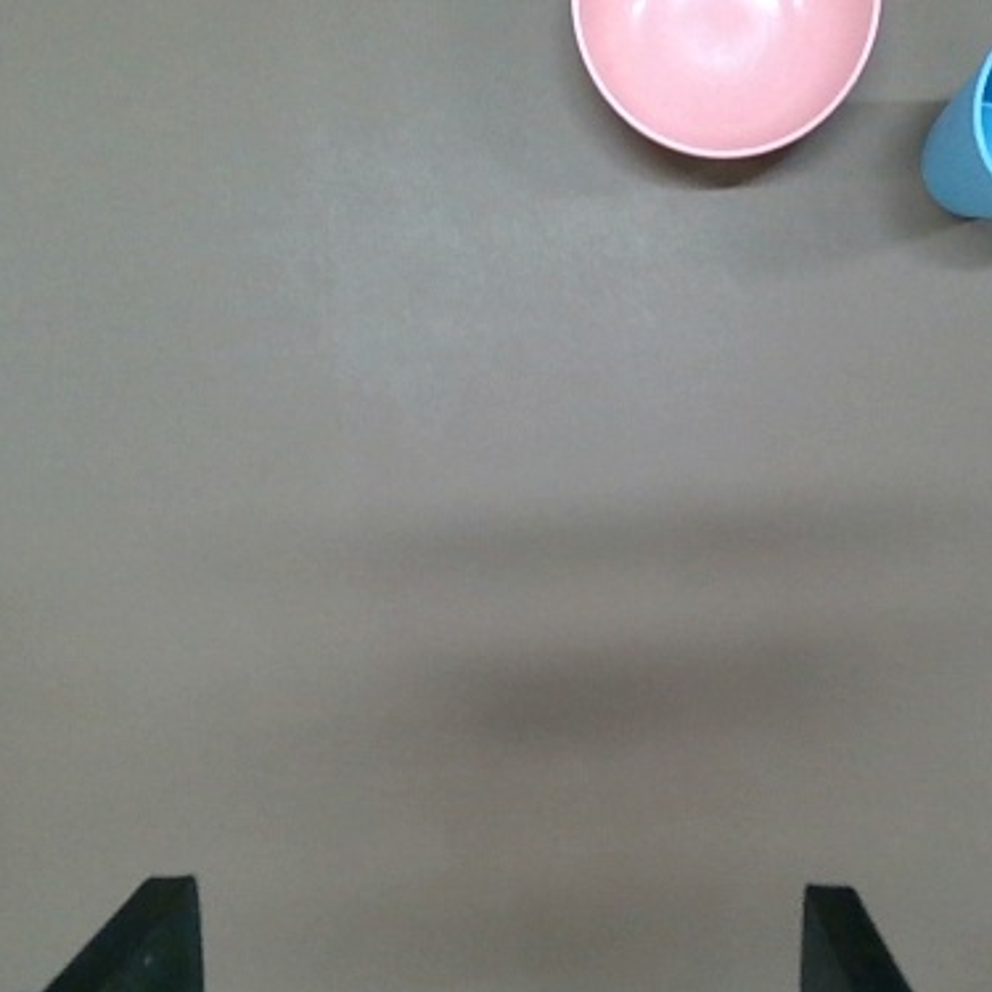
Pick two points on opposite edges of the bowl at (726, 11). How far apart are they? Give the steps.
True span ≈ 13.3 cm
Edge pixels: (575, 26), (876, 26)
Span in the image = 876 − 575 = 301 px
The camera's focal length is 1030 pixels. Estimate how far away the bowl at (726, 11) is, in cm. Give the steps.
Distance from the camera = focal length × true span ÷ span in the image = 1030 × 13.3 ÷ 301 = 45.5 cm
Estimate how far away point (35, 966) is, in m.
0.578
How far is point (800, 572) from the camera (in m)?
0.539
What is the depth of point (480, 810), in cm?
56.1
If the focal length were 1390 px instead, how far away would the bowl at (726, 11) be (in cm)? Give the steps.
Distance from the camera = focal length × true span ÷ span in the image = 1390 × 13.3 ÷ 301 = 61.4 cm
